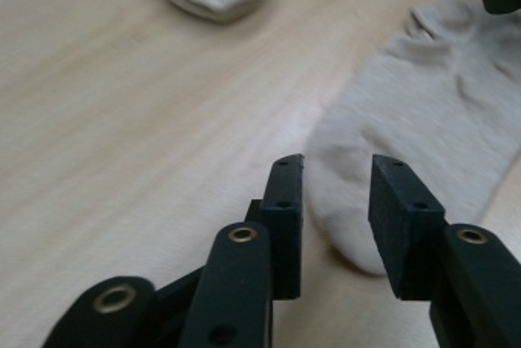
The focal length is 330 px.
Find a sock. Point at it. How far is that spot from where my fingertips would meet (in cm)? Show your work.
Where the fingertips would meet: at (333, 186), depth ≈ 11.4 cm
Sock: at (437, 106), depth ≈ 16.3 cm
Forward = object depth - fingertip depth = 16.3 - 11.4 = 4.9 cm
Right of the fingertips ≈ 5.5 cm
Down from the fingertips ≈ -3.6 cm
Total distance = sqrt(forward^2 + right^2 + down^2) = sqrt(4.9^2 + 5.5^2 + (-3.6)^2) = 8.2 cm
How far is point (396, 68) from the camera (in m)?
0.176
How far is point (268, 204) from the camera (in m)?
0.077
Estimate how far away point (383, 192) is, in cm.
8.9
